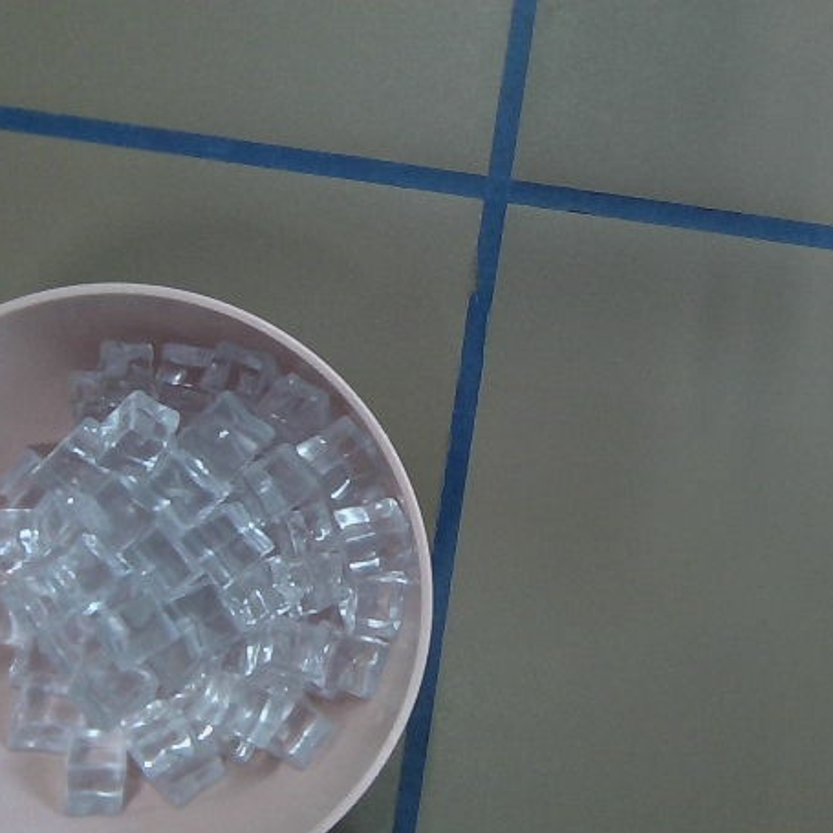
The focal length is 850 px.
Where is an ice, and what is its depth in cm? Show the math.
Location: (97, 760)
Edges: (94, 812), (98, 730)
Size in the image = sqrt((98 - 94)^2 + (812 - 730)^2) = 82 px
True size: about 2.9 cm
Depth = focal length * true size / size in the image = 850 * 2.9 / 82 = 30.1 cm
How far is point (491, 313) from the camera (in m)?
0.366
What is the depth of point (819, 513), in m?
0.369
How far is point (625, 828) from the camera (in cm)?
37.2
